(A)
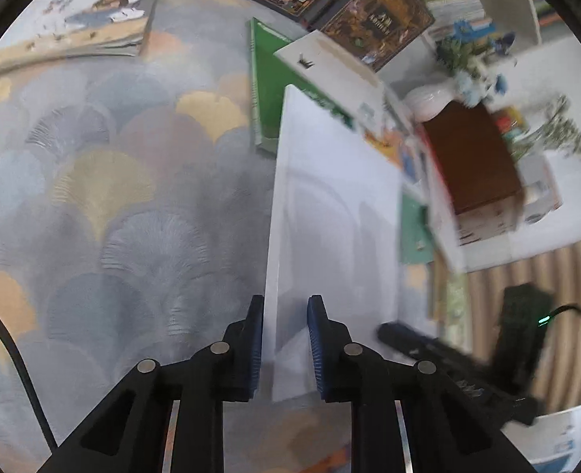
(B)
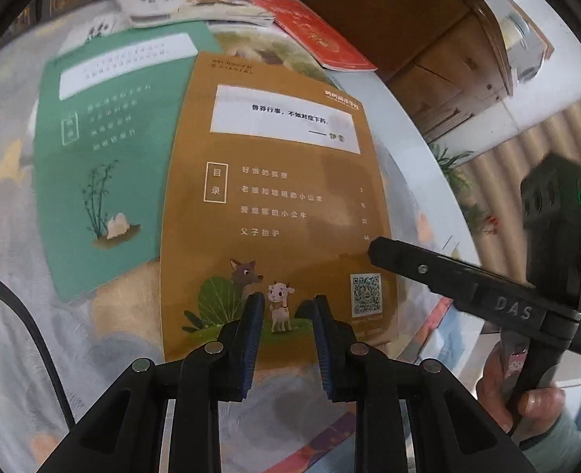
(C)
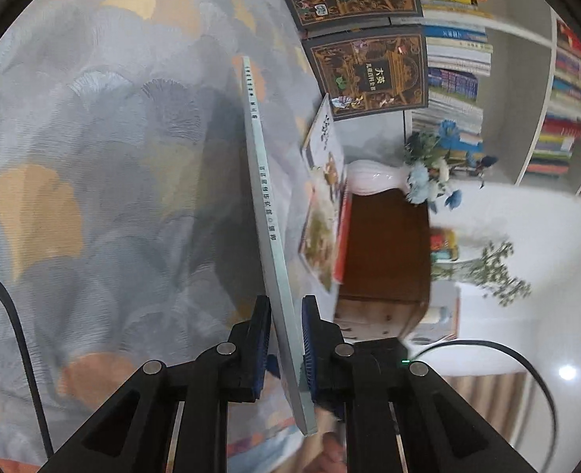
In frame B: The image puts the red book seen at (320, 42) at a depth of 25.9cm.
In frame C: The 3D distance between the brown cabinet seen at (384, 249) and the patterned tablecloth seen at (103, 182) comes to 61.4cm.
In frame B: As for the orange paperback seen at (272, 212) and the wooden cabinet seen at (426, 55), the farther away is the wooden cabinet.
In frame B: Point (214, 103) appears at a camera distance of 14.4cm.
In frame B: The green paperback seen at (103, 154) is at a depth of 11.2cm.
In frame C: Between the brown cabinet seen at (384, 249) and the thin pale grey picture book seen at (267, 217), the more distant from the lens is the brown cabinet.
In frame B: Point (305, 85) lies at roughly 18.8cm from the camera.
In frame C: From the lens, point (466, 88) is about 39.7cm away.
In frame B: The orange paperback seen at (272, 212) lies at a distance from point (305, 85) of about 13.1cm.
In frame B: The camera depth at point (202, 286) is 12.0cm.
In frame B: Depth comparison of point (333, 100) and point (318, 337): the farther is point (333, 100).
